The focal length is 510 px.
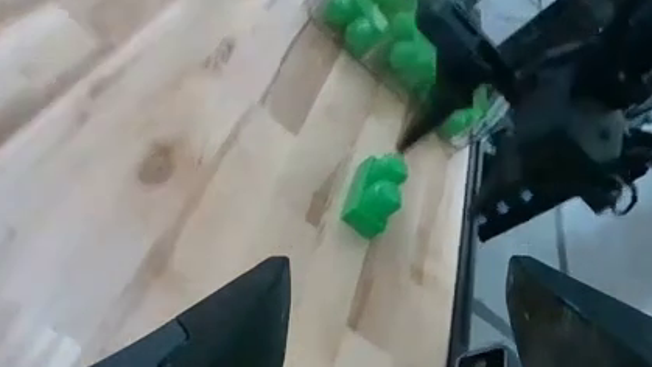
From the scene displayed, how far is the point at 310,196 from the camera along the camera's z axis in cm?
37.6

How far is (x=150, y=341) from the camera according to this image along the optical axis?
0.227ft

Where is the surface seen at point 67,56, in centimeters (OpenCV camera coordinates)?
(-15.4, -7.6, 31.1)

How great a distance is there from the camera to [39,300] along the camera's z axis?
23.9cm

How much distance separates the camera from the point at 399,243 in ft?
1.348

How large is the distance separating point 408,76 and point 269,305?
0.464m

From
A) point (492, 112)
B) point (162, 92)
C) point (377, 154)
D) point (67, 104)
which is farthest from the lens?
point (492, 112)

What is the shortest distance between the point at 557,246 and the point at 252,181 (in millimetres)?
2566

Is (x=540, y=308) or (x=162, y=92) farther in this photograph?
(x=162, y=92)

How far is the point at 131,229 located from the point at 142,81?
0.107 meters

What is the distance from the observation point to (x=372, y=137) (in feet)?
1.518

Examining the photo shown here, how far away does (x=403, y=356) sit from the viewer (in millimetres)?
354

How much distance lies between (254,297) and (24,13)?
0.304 meters

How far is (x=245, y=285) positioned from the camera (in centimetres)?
8.9

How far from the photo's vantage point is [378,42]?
501 millimetres

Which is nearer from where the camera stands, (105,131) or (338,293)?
(105,131)

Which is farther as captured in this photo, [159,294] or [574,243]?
[574,243]

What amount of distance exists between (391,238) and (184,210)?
0.570 feet

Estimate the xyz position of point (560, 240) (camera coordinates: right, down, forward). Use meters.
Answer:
(1.262, 0.305, 2.619)

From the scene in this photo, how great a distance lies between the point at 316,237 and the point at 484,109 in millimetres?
282

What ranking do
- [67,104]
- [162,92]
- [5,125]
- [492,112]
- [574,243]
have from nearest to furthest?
[5,125]
[67,104]
[162,92]
[492,112]
[574,243]

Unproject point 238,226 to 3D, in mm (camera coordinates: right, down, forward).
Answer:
(-55, 27, 326)

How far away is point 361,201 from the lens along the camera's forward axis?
37.6cm
